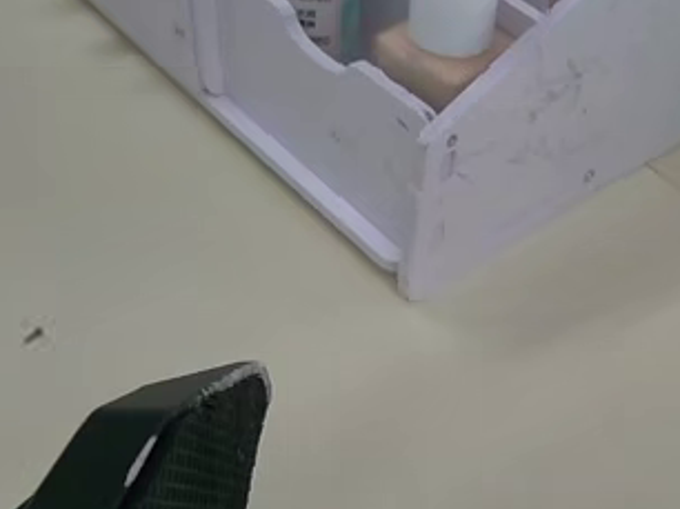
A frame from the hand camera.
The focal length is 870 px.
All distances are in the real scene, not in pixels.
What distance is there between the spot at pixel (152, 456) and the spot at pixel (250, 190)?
25.1 cm
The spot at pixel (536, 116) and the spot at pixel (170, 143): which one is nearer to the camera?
The spot at pixel (536, 116)
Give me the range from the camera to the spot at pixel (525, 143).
26.5 cm
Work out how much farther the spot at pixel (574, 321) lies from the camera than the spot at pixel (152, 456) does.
20.8 cm
